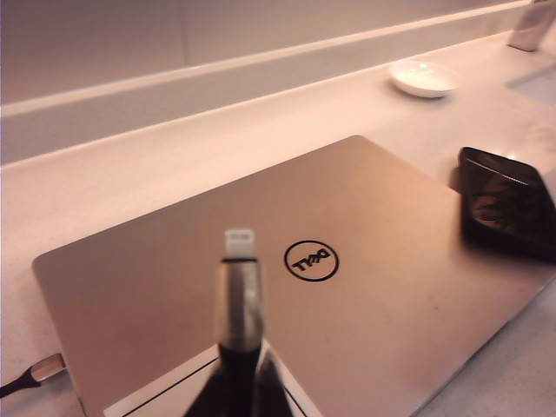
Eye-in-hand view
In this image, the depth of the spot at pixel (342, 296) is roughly 10.4 inches.
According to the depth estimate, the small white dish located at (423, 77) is 23.4 inches from the camera.
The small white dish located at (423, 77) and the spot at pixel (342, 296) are 17.7 inches apart.
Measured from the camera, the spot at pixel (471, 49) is 28.6 inches away.
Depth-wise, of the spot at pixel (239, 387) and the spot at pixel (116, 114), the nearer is the spot at pixel (239, 387).
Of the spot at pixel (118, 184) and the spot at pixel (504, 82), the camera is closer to the spot at pixel (118, 184).
